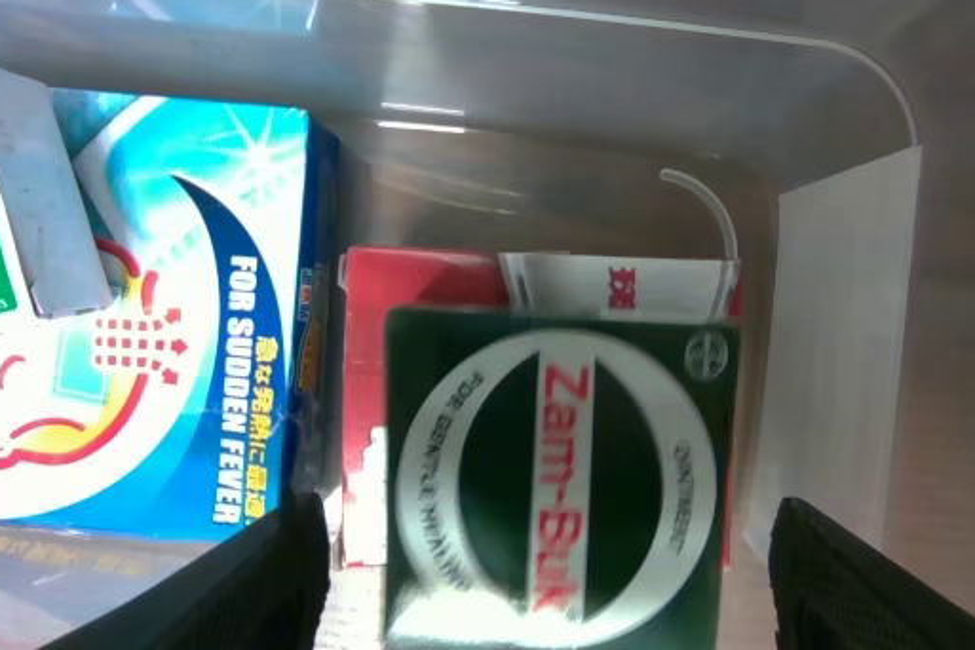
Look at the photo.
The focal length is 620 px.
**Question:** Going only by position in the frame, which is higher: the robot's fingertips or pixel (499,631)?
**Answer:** The robot's fingertips

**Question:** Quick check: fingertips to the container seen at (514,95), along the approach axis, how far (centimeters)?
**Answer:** Around 9.6 centimeters

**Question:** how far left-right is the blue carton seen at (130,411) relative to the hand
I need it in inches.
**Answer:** Left 3.9 inches

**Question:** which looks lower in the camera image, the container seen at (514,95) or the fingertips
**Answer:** The fingertips

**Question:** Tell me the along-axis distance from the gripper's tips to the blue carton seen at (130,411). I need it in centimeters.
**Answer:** Around 4.8 centimeters

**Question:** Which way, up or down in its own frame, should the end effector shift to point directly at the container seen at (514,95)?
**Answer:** Up

